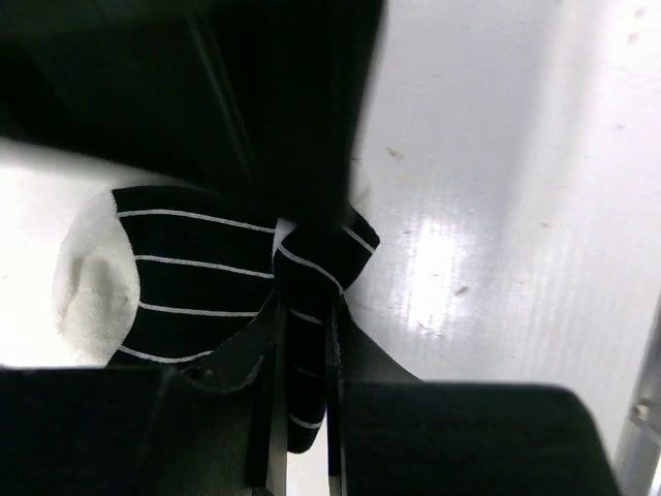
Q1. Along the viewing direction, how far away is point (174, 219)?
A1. That's 15.1 centimetres.

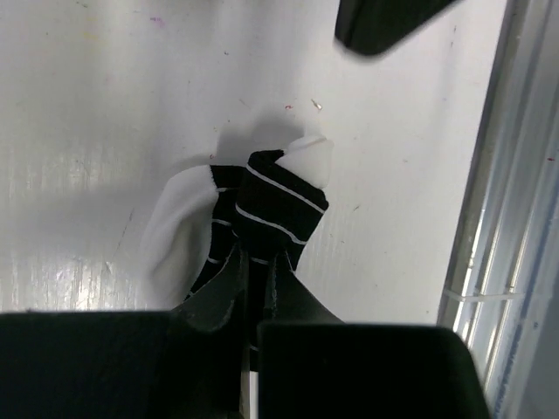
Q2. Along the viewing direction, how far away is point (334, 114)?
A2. That's 17.0 centimetres.

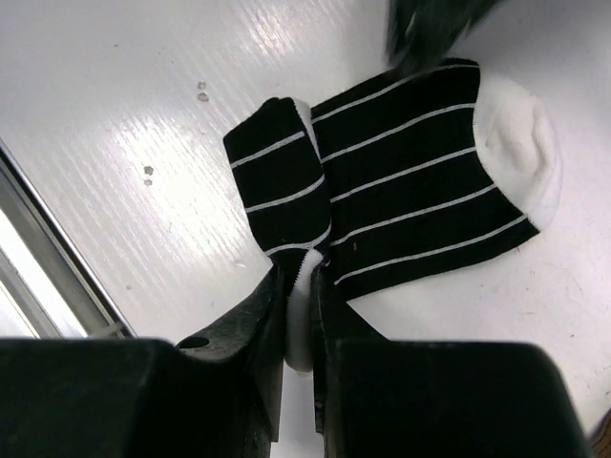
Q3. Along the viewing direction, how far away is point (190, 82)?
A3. That's 16.0 centimetres.

